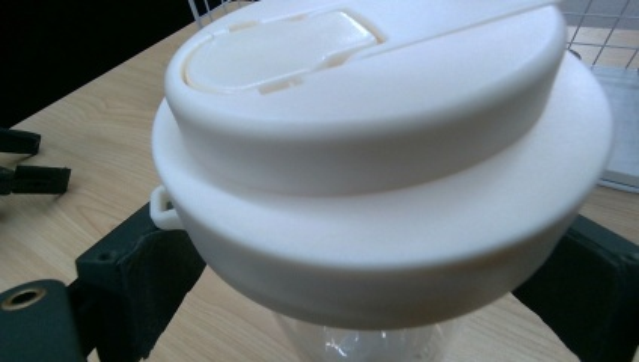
### How far is the point at (172, 302) from me, looking through this camera? No need to be exact.
About 7 cm.

### depth from camera for the point at (86, 172)
No need to be exact.
About 32 cm.

### From this vantage point, how far off is the point at (612, 148)? No need to be exact.
About 24 cm.

### What's the as-the-crow-flies distance from the point at (50, 136) to the point at (172, 302)? No need to be exact.
About 42 cm.

### The point at (50, 136) is how far from the camera? No need to be exact.
About 38 cm.

